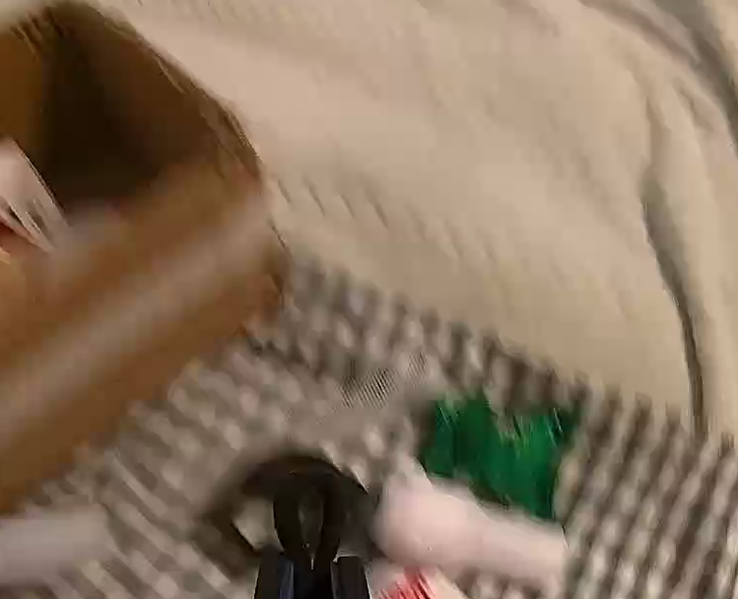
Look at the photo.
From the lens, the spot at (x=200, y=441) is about 32.8 cm away.
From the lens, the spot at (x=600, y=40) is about 48.7 cm away.
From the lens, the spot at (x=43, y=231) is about 32.4 cm away.
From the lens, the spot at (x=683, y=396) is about 31.2 cm away.
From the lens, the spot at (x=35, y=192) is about 32.2 cm away.
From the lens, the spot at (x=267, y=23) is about 52.3 cm away.
